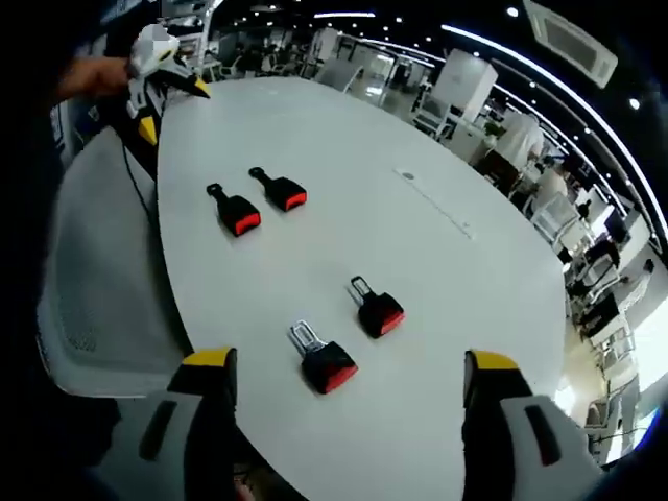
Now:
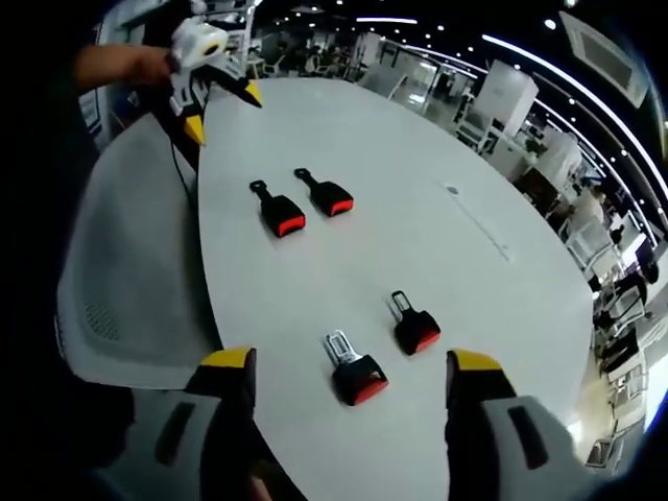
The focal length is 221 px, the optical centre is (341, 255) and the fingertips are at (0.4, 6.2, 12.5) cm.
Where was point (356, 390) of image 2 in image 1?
[326, 378]
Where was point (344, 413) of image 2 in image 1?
[317, 402]
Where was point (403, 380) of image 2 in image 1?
[372, 364]
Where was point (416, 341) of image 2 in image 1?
[381, 324]
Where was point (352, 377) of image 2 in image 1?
[321, 365]
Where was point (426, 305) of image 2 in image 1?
[385, 287]
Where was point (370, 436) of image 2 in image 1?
[348, 423]
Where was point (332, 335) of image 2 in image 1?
[296, 326]
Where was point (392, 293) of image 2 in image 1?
[352, 279]
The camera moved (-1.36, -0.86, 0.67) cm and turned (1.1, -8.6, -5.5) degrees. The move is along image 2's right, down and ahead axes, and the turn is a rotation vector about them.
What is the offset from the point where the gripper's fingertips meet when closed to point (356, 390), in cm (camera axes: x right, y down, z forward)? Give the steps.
In image 1: (326, 378)
Lens distortion: too large to triangulate
Depth by eye ~ 20.0 cm
Right of the camera ~ 1.6 cm
Down from the camera ~ 14.2 cm
From the fingertips = (right, down, depth) - fingertips = (1.6, 14.2, 20.0) - (0.4, 6.2, 12.5) = (1.2, 8.0, 7.5) cm
Between the fingers? no
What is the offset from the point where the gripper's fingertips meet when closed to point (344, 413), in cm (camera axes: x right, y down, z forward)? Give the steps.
In image 1: (317, 402)
Lens distortion: too large to triangulate
Depth by eye ~ 20.0 cm
Right of the camera ~ 0.4 cm
Down from the camera ~ 17.6 cm
From the fingertips = (right, down, depth) - fingertips = (0.4, 17.6, 20.0) - (0.4, 6.2, 12.5) = (0.0, 11.4, 7.5) cm
Between the fingers? no
